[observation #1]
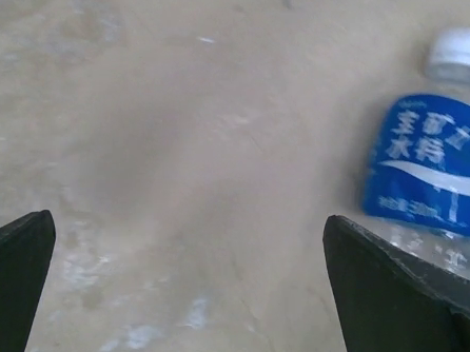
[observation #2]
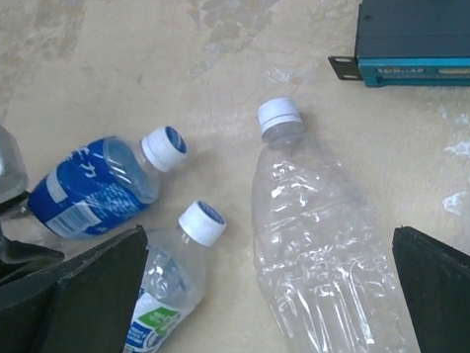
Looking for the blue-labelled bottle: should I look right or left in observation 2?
left
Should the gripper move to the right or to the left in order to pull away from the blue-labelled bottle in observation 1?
left
